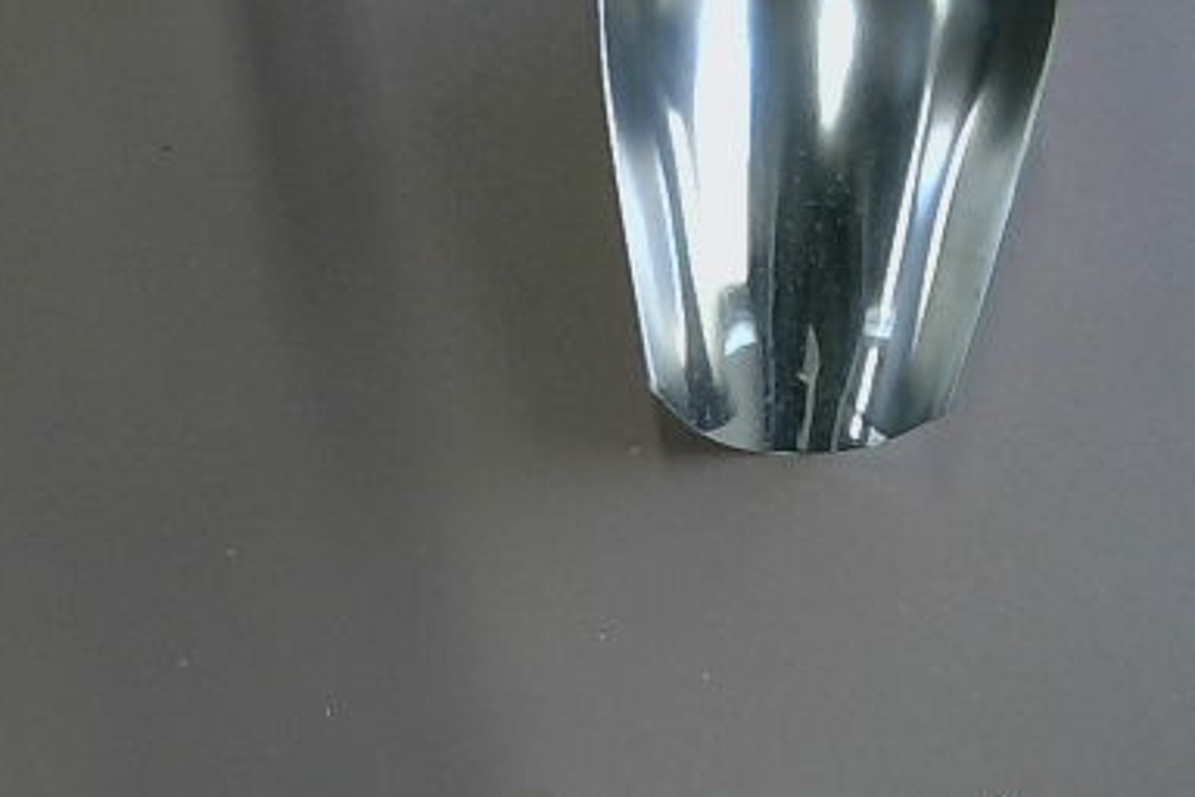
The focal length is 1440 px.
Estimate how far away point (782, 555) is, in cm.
34.1
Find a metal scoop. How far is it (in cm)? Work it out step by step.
Location: (829, 138)
Opposite edges: (602, 87), (1044, 87)
Size in the image = 1044 - 602 = 442 px
Actual size: about 9.5 cm
Depth = focal length * actual size / size in the image = 1440 * 9.5 / 442 = 31.0 cm
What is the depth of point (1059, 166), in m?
0.341
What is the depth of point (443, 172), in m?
0.341
